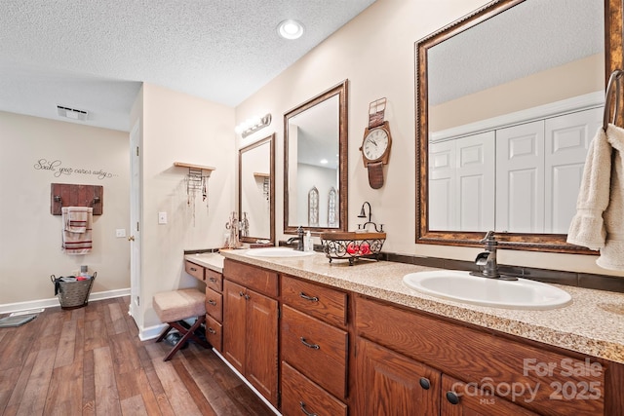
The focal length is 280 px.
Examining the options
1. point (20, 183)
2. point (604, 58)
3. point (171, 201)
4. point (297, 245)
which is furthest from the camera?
point (20, 183)

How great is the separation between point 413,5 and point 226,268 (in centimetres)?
208

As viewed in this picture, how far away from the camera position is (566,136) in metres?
1.07

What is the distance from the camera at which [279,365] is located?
5.17ft

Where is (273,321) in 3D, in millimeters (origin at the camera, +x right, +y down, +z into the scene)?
(-220, 645, 1602)

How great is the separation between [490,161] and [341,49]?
1.33m

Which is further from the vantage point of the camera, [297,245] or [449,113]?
[297,245]

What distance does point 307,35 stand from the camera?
2.13 meters

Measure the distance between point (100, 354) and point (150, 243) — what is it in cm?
101

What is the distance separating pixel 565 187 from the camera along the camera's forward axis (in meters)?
1.07

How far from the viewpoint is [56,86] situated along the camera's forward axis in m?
2.89

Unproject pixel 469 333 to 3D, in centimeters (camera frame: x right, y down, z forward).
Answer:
(44, 35, 79)

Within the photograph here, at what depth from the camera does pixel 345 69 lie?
1.98m

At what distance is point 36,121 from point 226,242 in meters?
3.13

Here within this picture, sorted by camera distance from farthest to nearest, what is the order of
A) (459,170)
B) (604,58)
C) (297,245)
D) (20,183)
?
1. (20,183)
2. (297,245)
3. (459,170)
4. (604,58)

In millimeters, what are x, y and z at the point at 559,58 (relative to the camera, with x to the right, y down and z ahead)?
(968, -584, 1100)

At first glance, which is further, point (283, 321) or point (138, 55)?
point (138, 55)

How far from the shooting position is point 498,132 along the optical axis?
4.10ft

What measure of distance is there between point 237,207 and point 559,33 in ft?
9.78

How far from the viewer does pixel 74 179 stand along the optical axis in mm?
3955

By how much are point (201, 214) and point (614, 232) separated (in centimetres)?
315

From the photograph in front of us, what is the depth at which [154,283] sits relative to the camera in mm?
2795

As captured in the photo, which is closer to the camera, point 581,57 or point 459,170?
point 581,57
